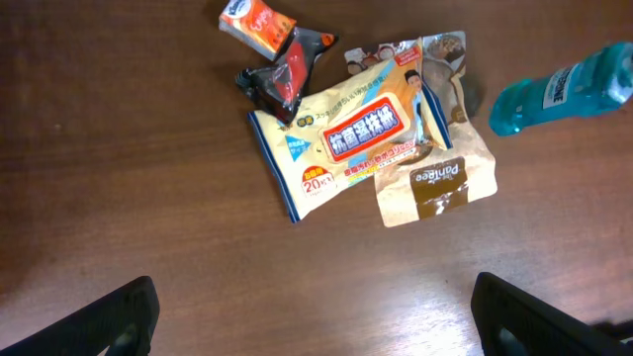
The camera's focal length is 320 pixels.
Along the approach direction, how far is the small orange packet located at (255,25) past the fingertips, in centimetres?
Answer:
32.6 centimetres.
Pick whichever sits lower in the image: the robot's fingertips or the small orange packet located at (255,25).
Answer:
The robot's fingertips.
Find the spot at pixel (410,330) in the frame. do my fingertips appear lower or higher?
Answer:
Higher.
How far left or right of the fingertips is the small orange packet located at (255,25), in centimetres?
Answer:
6.9 centimetres to the left.
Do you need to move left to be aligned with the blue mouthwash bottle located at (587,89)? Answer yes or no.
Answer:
No.
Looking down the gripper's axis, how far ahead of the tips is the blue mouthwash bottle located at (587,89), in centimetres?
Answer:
23.4 centimetres.
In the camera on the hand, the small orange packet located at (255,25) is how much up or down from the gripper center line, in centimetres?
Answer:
6.9 centimetres up.
